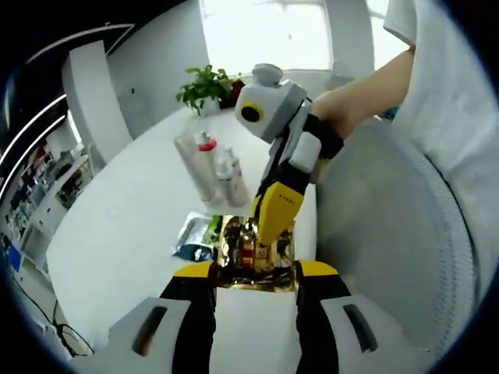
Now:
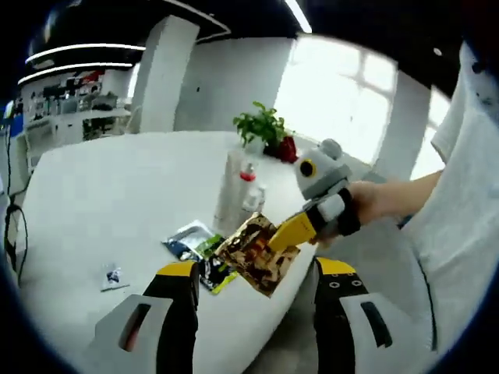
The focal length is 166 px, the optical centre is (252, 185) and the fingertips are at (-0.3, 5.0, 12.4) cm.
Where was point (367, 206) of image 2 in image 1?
[342, 119]
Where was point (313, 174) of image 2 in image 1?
[262, 115]
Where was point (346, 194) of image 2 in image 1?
[314, 121]
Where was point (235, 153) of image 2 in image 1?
[182, 137]
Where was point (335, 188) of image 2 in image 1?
[298, 122]
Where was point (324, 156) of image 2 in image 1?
[263, 89]
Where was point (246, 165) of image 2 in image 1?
[201, 136]
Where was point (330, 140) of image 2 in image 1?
[262, 66]
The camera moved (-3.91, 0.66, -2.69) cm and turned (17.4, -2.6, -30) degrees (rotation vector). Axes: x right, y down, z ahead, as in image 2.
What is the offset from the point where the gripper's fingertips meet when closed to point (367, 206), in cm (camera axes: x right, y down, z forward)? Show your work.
In image 1: (342, 119)
Lens distortion: too large to triangulate
Depth by eye ~ 20.1 cm
Right of the camera ~ 17.0 cm
Down from the camera ~ 3.0 cm
From the fingertips = (right, down, depth) - fingertips = (17.0, 3.0, 20.1) - (-0.3, 5.0, 12.4) = (17.3, -2.0, 7.7) cm
Is that point where the fingertips would close? no
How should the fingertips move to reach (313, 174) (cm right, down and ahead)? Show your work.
In image 1: (262, 115)
Lens distortion: small
Corrected for the turn = (262, 115) rotated by (-17.4, 2.6, 30) degrees = (288, 182)
Disparity in x = 288 - 313 = -25 px
Pixels from centre = 288 - 252 = 36 px
Depth = (focal length * move right - pixels from centre * move ahead) / disparity = (166 * (-3.91) - 36 * (-2.69)) / (-25) = (-649.06 - (-96.84)) / (-25) = -552.22 / (-25) = 22.1 cm
Right of the camera ~ 8.6 cm
Down from the camera ~ -1.6 cm
From the fingertips = (right, down, depth) - fingertips = (8.6, -1.6, 22.1) - (-0.3, 5.0, 12.4) = (8.9, -6.6, 9.7) cm
Is that point where the fingertips would close? no
